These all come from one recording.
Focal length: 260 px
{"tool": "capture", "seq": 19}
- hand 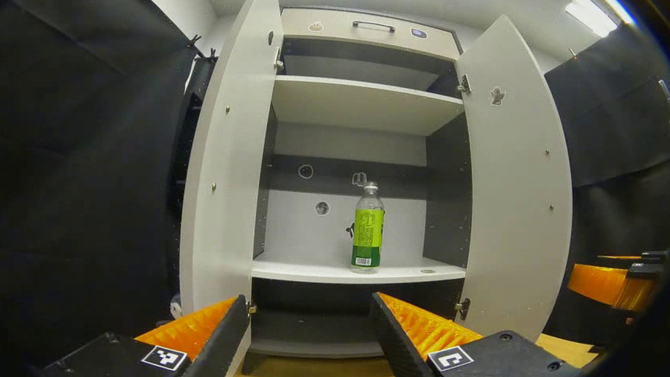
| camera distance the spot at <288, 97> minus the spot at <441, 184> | -4.2 in |
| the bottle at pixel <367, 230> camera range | 18.9 in |
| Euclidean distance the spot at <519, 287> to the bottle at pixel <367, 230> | 12.4 in |
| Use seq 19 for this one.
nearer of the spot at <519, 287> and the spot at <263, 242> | the spot at <519, 287> |
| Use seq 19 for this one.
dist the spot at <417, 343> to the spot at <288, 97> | 22.7 in |
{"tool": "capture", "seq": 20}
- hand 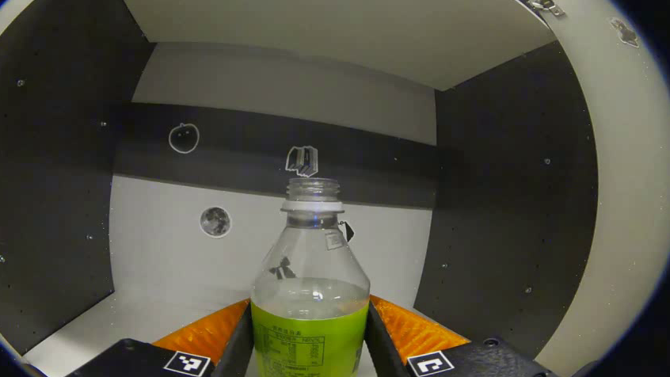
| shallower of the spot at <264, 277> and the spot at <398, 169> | the spot at <264, 277> |
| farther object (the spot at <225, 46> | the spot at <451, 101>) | the spot at <451, 101> |
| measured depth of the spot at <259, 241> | 11.8 in |
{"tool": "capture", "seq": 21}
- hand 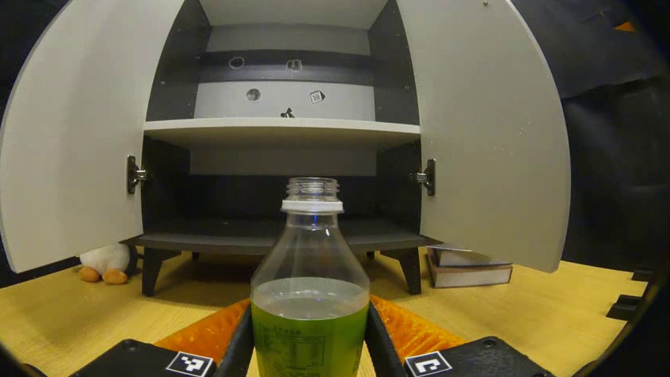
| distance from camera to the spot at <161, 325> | 9.5 in |
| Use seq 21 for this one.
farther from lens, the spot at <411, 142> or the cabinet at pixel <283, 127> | the spot at <411, 142> |
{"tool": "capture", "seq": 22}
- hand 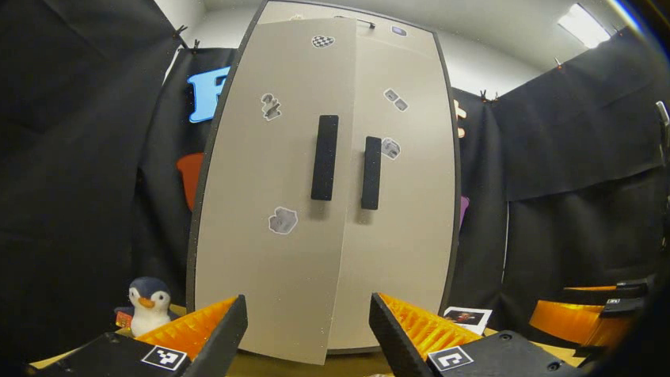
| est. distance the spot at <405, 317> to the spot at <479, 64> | 76.9 in |
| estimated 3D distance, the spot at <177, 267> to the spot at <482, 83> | 77.7 in |
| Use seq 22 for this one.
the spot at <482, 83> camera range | 54.2 in |
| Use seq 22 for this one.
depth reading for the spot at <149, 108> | 25.0 in |
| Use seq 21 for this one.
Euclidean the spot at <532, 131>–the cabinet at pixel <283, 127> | 12.6 in |
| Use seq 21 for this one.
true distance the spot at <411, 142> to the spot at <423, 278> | 12.3 in |
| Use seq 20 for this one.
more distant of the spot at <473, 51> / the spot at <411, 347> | the spot at <473, 51> |
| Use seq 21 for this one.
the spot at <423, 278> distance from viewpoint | 19.1 in |
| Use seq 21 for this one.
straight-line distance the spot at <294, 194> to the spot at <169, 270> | 19.2 in |
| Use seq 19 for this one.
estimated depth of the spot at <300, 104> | 23.2 in |
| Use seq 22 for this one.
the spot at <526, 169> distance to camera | 19.8 in |
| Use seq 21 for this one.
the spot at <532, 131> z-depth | 7.2 in |
